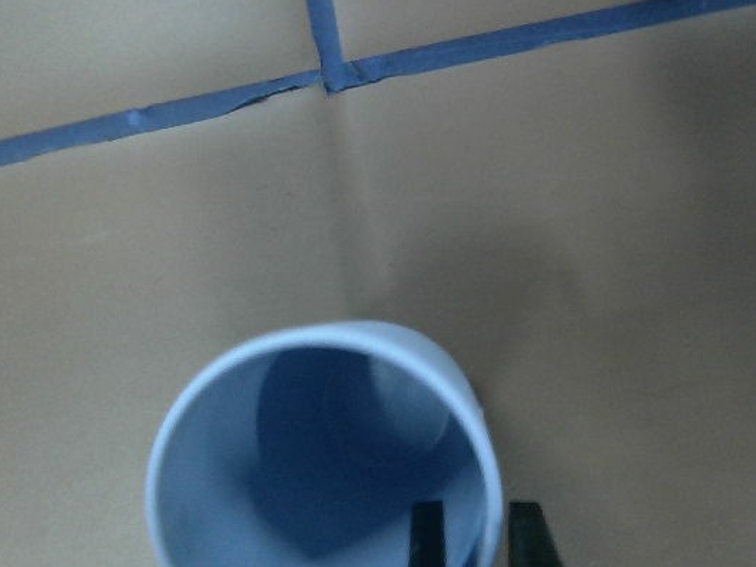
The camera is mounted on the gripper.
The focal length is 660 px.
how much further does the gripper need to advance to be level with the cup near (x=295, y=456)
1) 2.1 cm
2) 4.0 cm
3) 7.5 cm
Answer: 2
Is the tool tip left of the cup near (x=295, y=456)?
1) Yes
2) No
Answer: 2
